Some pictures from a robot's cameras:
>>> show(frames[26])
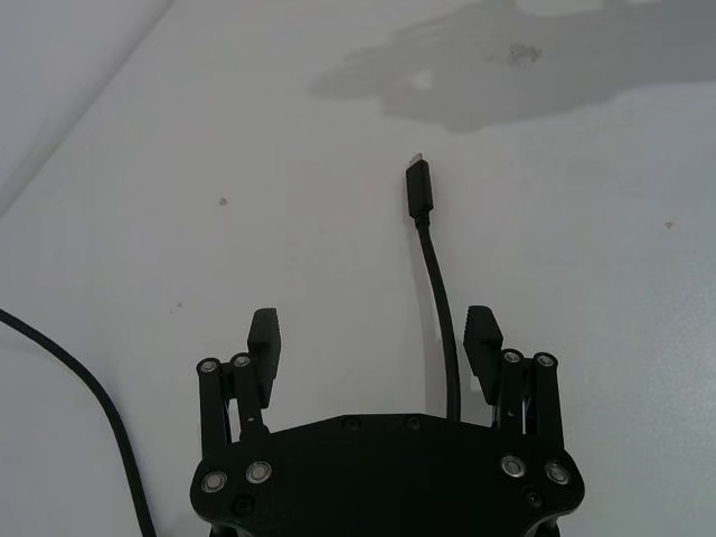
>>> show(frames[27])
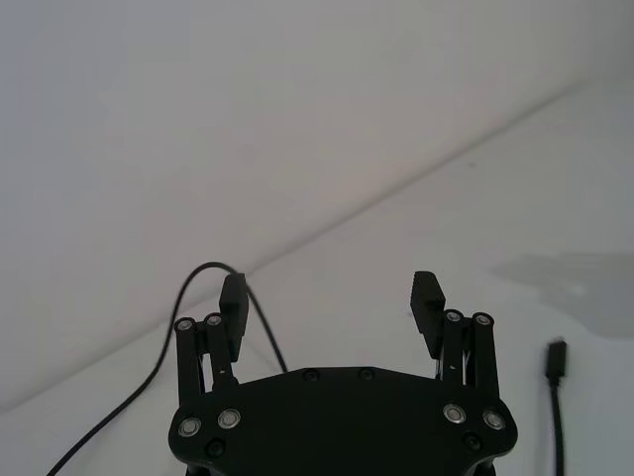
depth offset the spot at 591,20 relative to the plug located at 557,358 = 39.2 cm
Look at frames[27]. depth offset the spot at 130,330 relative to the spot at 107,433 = 7.9 cm
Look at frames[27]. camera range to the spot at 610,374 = 25.2 cm
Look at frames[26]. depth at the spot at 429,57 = 26.6 cm
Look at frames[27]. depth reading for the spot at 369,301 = 36.3 cm
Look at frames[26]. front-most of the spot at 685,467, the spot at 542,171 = the spot at 685,467
